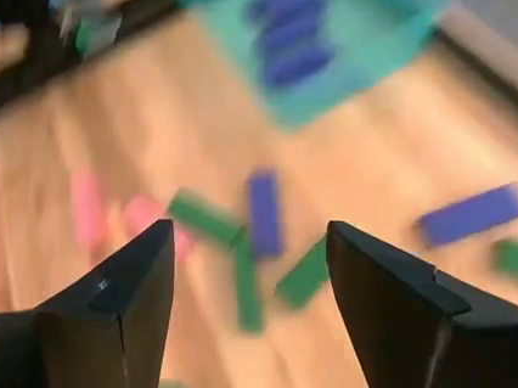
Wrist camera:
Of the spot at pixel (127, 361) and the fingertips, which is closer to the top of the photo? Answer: The fingertips are closer to the top edge than the spot at pixel (127, 361).
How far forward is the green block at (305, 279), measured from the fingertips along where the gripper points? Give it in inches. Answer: 6.6 in in the pointing direction.
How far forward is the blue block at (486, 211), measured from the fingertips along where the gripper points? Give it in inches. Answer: 7.0 in in the pointing direction.
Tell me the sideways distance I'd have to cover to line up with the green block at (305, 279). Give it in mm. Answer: Just about 53 mm to the right.
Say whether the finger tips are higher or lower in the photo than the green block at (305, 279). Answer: In the photo, the finger tips appear higher than the green block at (305, 279).
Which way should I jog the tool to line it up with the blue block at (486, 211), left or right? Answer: Confirmed: right.
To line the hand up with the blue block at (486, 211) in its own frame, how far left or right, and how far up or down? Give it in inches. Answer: The gripper should go 7.5 in to the right and 3.2 in down.
